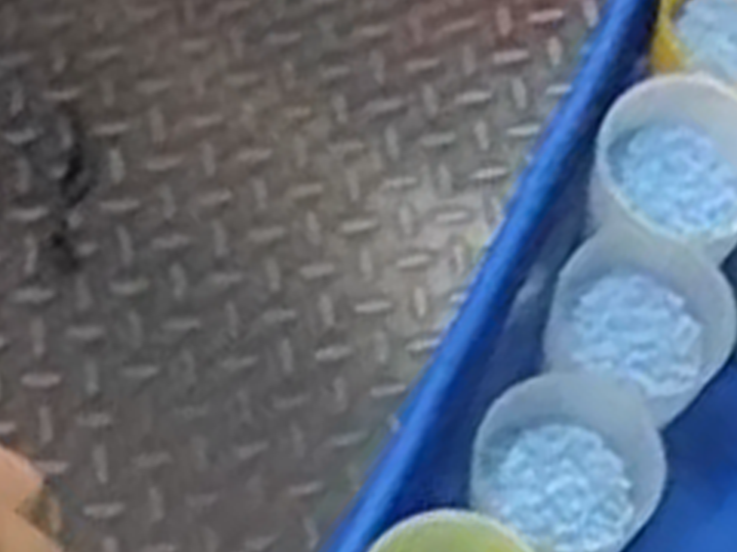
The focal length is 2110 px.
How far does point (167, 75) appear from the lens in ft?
4.784

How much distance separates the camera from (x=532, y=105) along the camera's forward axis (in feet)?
4.685

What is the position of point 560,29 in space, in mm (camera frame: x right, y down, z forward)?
(134, -172, 1473)

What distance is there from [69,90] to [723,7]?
0.717m

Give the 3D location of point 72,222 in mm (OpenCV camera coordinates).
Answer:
(-191, -34, 1393)

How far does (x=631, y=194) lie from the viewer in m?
0.796

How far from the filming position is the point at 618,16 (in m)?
0.796

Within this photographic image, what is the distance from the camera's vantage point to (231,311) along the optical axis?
1359mm

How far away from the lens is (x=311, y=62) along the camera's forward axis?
1480mm

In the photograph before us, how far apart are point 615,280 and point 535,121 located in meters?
0.664

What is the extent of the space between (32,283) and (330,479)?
9.58 inches

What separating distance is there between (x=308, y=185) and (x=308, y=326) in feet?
0.388

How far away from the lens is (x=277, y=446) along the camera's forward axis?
1290mm

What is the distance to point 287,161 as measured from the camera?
56.35 inches

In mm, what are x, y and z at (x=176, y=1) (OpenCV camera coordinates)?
(-133, -191, 1504)

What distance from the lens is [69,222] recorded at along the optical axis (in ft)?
4.567

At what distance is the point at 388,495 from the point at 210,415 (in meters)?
0.609

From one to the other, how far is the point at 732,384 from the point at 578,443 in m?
0.115
